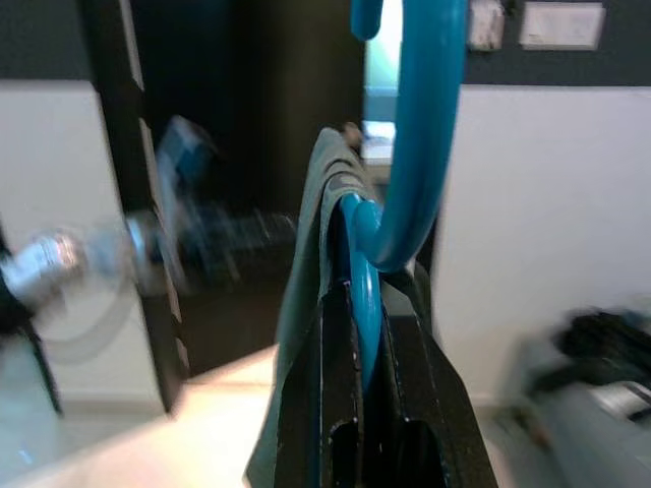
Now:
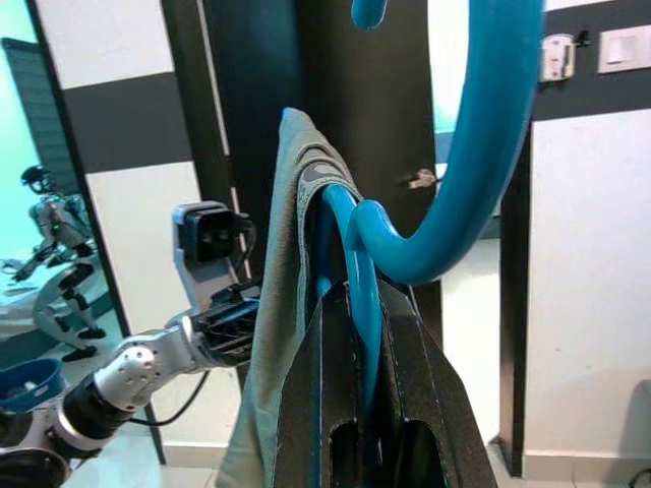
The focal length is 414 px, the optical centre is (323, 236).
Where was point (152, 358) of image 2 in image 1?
moved
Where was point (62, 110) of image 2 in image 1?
out of view
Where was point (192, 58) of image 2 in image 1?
out of view
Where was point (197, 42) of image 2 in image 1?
out of view
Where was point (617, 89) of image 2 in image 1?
[535, 64]
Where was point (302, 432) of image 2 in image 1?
on the gripper
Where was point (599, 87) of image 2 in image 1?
[520, 59]
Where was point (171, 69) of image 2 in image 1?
out of view
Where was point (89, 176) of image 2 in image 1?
out of view
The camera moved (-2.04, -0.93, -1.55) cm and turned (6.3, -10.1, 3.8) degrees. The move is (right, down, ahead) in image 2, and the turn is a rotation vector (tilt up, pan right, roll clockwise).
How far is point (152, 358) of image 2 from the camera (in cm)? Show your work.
Match in image 1: it moved, so can't triangulate
Estimated depth ~ 35.8 cm
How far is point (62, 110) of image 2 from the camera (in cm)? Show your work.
Match in image 1: out of view, so can't triangulate
Estimated depth ~ 106.8 cm
